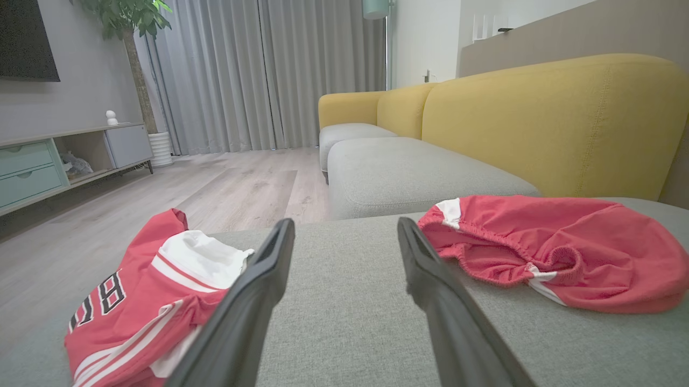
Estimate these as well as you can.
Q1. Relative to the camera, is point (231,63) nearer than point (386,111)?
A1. No

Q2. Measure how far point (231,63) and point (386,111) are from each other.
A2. 2.18 meters

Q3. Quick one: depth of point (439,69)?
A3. 2.00 meters

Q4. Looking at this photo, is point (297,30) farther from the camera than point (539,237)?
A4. Yes

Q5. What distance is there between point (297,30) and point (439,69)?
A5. 2.08 meters

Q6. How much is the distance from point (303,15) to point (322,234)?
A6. 3.63 meters

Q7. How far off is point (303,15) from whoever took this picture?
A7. 3.14 meters

